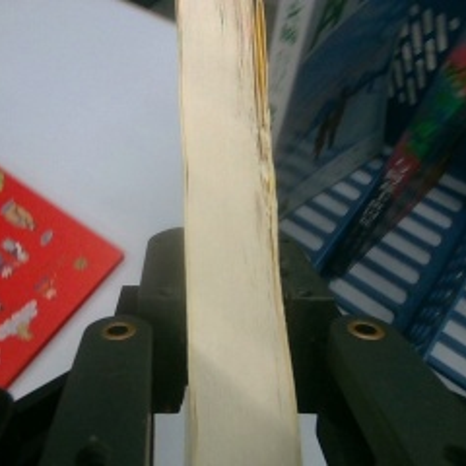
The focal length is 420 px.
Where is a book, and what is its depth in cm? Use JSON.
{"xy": [241, 422], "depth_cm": 6.7}
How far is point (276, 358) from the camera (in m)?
0.070
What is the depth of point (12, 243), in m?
0.390
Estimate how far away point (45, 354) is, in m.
0.350
